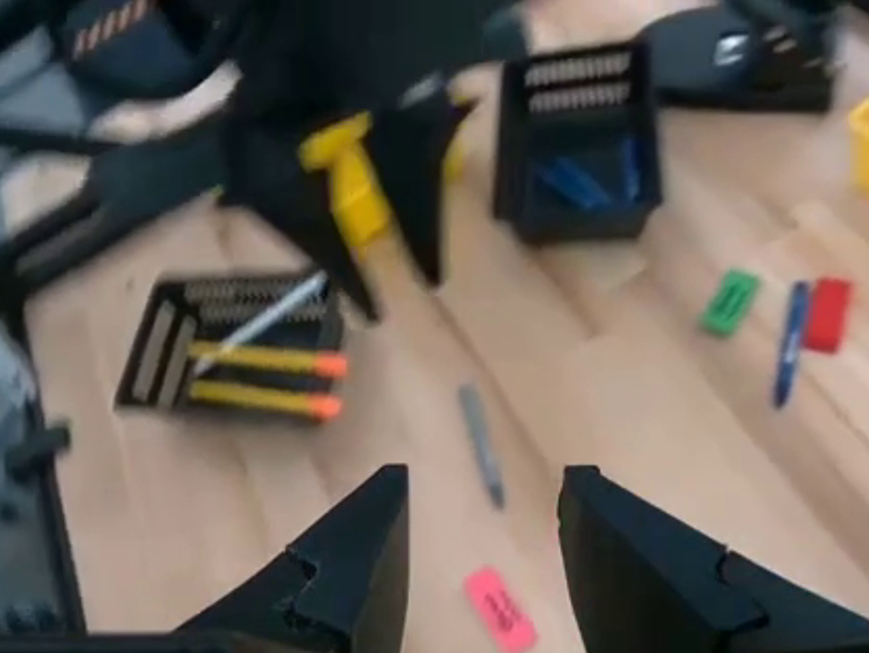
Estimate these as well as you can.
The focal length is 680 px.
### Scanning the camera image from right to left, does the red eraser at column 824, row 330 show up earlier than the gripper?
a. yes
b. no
a.

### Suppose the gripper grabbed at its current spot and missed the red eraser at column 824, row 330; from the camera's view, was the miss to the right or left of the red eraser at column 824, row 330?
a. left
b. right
a.

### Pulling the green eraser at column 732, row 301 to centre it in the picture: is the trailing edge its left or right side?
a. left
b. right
b.

